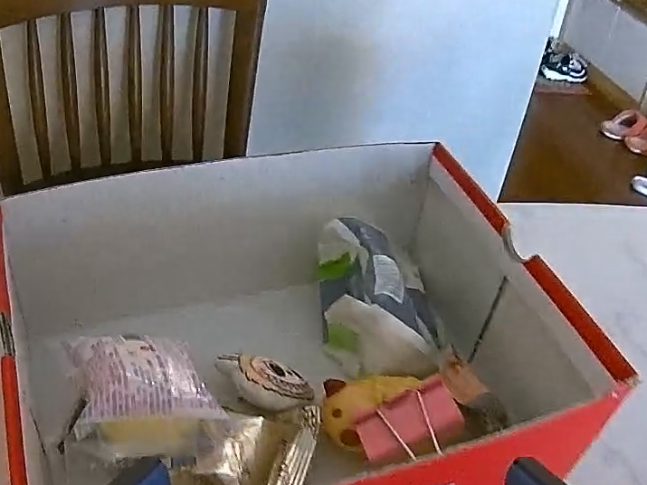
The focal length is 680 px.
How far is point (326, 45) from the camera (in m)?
1.110
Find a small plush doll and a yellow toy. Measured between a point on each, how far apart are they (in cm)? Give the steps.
Small plush doll: at (267, 384), depth ≈ 35.8 cm
Yellow toy: at (347, 400), depth ≈ 35.6 cm
Offset in the image plane ≈ 4.4 cm
Depth offset = 35.8 - 35.6 = 0.2 cm
Straight-line distance = √(offset in the image plane² + depth offset²) = √(4.4² + 0.2²) = 4.4 cm
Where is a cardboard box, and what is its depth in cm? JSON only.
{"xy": [202, 257], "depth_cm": 41.6}
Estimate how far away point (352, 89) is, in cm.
119.0
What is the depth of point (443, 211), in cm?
43.2
